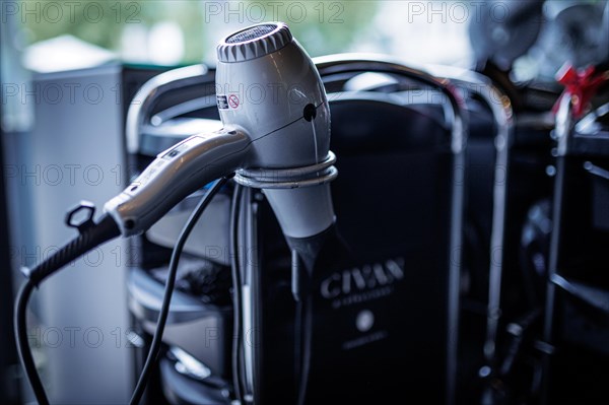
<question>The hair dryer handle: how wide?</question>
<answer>About 3.7 centimeters</answer>
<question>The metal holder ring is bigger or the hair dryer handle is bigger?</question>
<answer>The hair dryer handle</answer>
